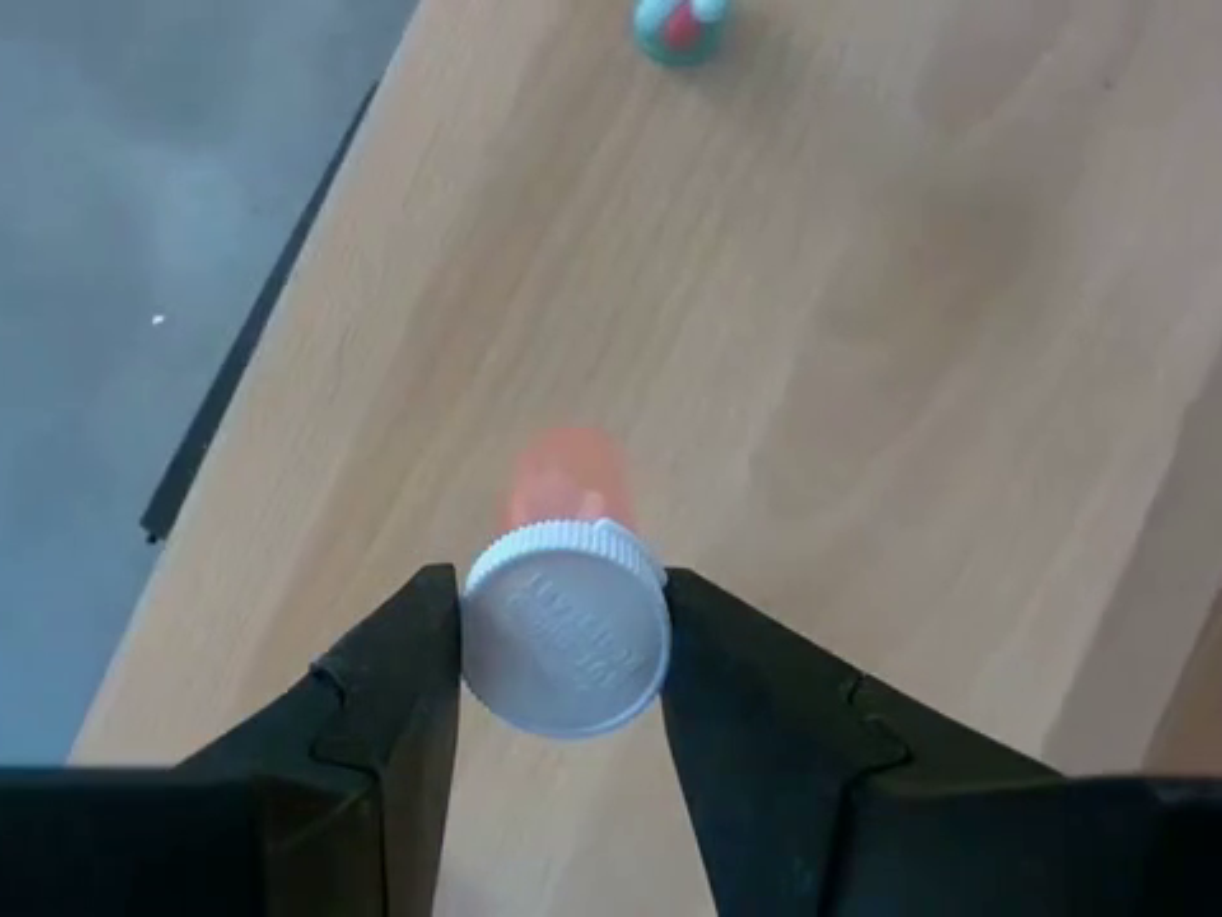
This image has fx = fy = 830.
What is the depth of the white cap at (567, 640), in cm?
9.9
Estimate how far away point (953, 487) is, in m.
0.177
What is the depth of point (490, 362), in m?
0.189
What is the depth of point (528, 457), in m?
0.187
